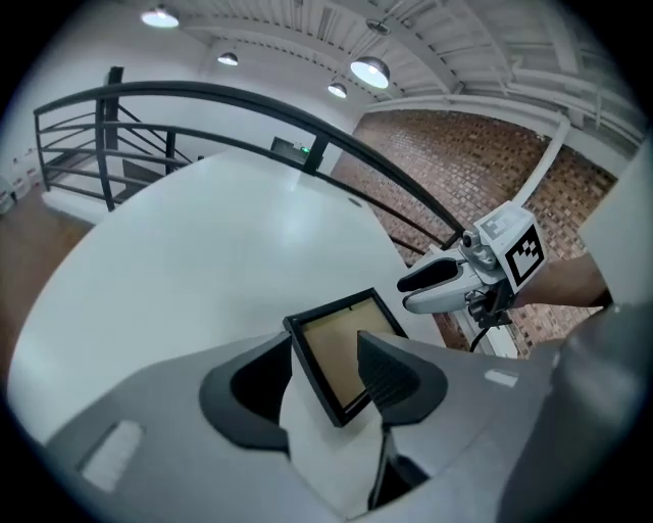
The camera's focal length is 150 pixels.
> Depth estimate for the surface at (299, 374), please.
12.4 cm
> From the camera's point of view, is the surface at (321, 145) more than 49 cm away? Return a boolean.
true
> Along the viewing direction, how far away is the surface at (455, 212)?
137.5 cm
